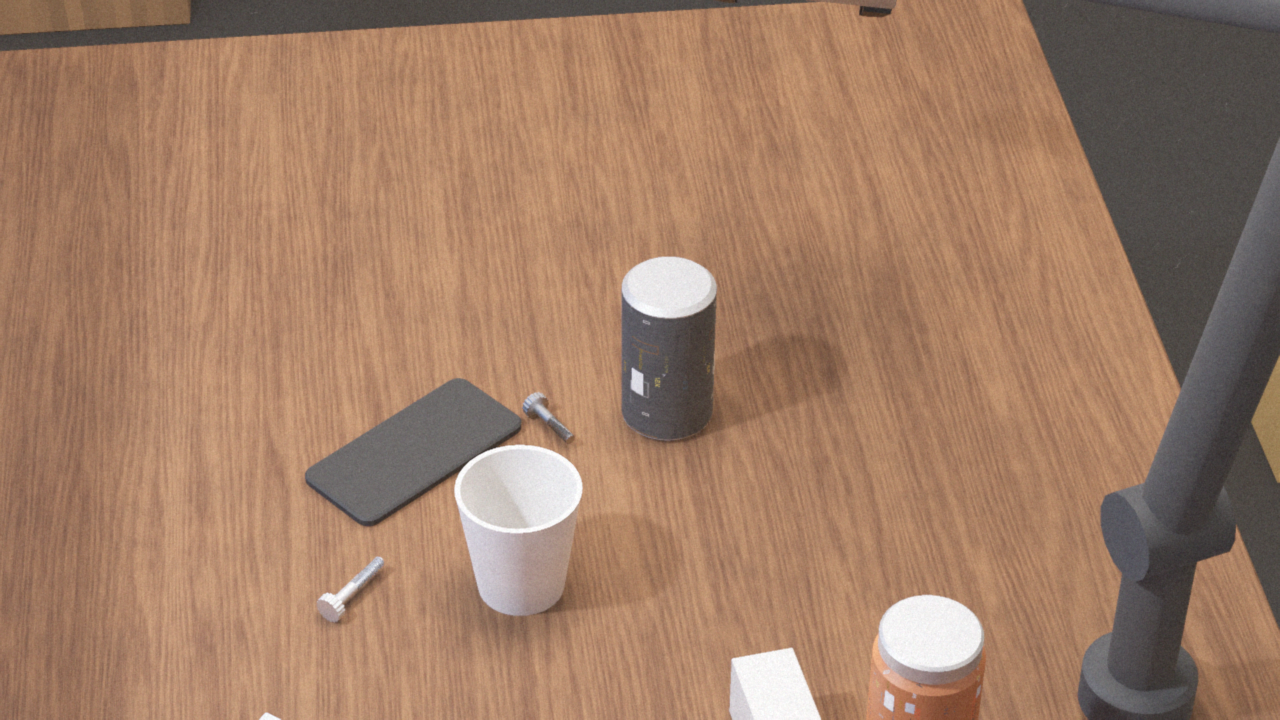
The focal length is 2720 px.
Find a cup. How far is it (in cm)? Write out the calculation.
Pixel: (519, 502)
Endpoints: (496, 609), (526, 446)
Size in pixels = √((526 − 496)² + (609 − 446)²) = 166 px
Actual size ≈ 11.0 cm
Distance = focal length × actual size / size in pixels = 2720 × 11.0 / 166 = 180.2 cm
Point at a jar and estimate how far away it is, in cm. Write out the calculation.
Pixel: (927, 662)
Endpoints: (872, 658), (985, 658)
Size in pixels = 985 − 872 = 113 px
Actual size ≈ 6.7 cm
Distance = focal length × actual size / size in pixels = 2720 × 6.7 / 113 = 161.3 cm
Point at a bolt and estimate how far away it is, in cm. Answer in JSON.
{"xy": [540, 410], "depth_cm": 195.2}
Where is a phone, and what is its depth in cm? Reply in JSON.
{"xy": [412, 451], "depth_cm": 192.5}
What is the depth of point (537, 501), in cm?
182.9
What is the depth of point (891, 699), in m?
1.619
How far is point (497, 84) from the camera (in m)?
2.283
